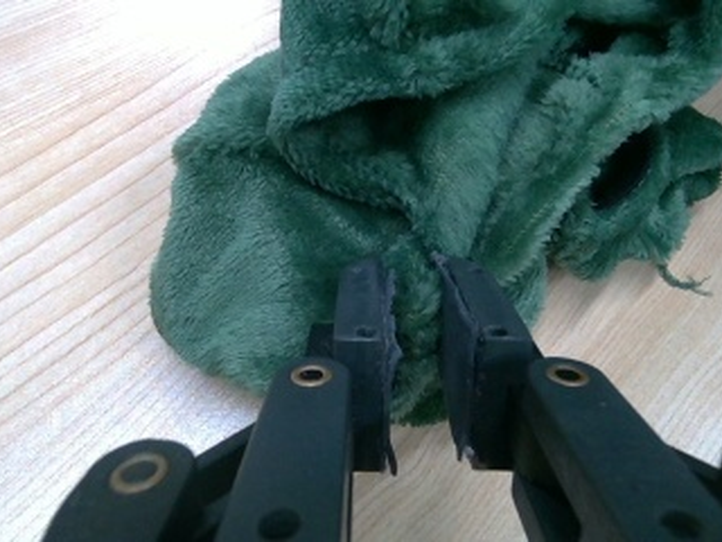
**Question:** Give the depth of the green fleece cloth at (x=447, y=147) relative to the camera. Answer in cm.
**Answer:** 11.7 cm.

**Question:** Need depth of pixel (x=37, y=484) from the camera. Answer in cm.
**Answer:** 12.2 cm.

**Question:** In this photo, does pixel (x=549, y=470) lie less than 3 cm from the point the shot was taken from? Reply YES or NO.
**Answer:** NO.

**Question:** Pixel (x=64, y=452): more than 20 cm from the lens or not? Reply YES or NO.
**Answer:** NO.

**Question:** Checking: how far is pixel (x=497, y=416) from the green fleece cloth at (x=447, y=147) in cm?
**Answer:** 6.6 cm.

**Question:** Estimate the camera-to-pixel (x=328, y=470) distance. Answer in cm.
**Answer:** 5.4 cm.

